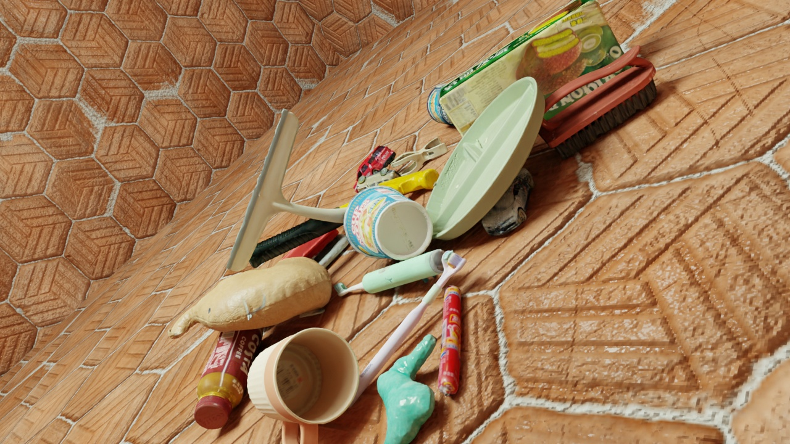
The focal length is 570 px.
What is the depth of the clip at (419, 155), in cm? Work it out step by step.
Opposite edges: (390, 169), (444, 143)
Real size parallel to the image plane ≈ 10.4 cm
Size in the image = √((444 − 390)² + (169 − 143)²) = 60 px
Distance = focal length × real size ÷ size in the image = 570 × 10.4 ÷ 60 = 98.8 cm
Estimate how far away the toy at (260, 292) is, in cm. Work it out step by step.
Opposite edges: (167, 332), (332, 284)
Real size parallel to the image plane ≈ 22.9 cm
Size in the image = √((332 − 167)² + (332 − 284)²) = 172 px
Distance = focal length × real size ÷ size in the image = 570 × 22.9 ÷ 172 = 75.9 cm
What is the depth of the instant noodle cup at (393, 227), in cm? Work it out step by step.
Opposite edges: (343, 223), (431, 223)
Real size parallel to the image plane ≈ 11.0 cm
Size in the image = 431 − 343 = 88 px
Distance = focal length × real size ÷ size in the image = 570 × 11.0 ÷ 88 = 71.2 cm
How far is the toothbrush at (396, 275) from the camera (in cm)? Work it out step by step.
Opposite edges: (337, 295), (442, 260)
Real size parallel to the image plane ≈ 13.3 cm
Size in the image = √((442 − 337)² + (295 − 260)²) = 111 px
Distance = focal length × real size ÷ size in the image = 570 × 13.3 ÷ 111 = 68.3 cm
